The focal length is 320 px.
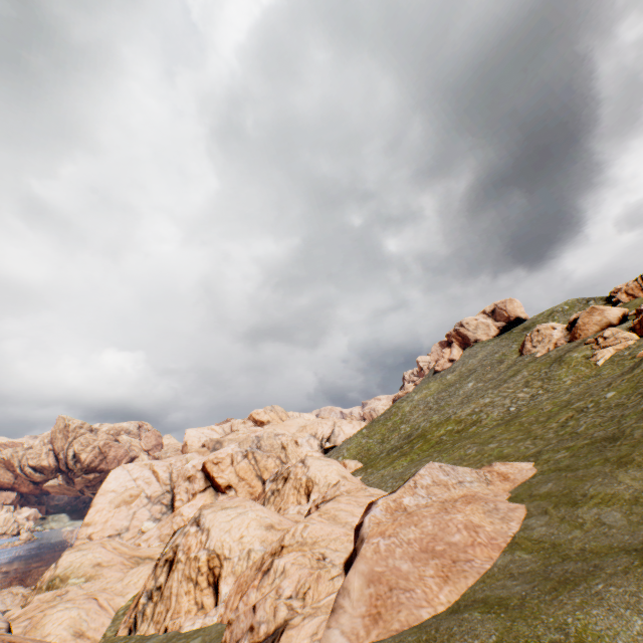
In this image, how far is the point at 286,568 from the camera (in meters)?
13.6

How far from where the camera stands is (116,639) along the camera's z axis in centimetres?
2069

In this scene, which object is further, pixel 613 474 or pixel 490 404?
pixel 490 404

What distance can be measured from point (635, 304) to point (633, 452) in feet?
248

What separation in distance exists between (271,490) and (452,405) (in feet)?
150

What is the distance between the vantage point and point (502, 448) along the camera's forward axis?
2677 cm

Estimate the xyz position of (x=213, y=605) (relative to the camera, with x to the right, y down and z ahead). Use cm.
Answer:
(-623, 1637, 1855)

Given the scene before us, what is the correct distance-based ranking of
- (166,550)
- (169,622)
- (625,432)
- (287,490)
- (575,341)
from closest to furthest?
(625,432) < (169,622) < (166,550) < (287,490) < (575,341)

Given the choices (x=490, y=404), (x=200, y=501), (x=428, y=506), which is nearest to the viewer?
(x=428, y=506)

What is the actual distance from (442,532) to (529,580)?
13.7ft

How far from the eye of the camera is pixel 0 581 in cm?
6375

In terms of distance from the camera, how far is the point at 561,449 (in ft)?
63.0

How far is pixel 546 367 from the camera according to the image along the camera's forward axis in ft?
176

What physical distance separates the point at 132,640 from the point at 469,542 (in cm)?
2197

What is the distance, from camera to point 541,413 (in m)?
32.0

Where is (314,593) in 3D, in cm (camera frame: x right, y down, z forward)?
(-24, 987, 1167)

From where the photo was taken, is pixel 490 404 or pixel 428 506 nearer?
pixel 428 506

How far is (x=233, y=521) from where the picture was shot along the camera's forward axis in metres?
22.5

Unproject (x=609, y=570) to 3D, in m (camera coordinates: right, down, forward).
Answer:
(5.36, 4.63, 5.98)

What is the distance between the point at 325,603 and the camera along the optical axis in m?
10.7

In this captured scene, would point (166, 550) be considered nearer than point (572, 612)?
No

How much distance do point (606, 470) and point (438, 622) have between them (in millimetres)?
10298

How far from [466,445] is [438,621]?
92.7 ft
